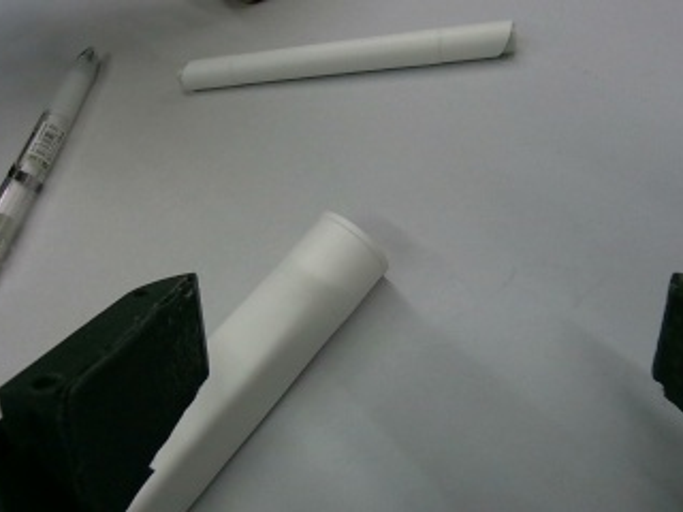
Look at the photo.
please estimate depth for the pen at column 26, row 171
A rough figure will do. ~0.21 meters
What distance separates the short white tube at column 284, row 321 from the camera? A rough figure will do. ~0.12 meters
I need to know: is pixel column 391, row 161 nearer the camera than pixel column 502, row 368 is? no
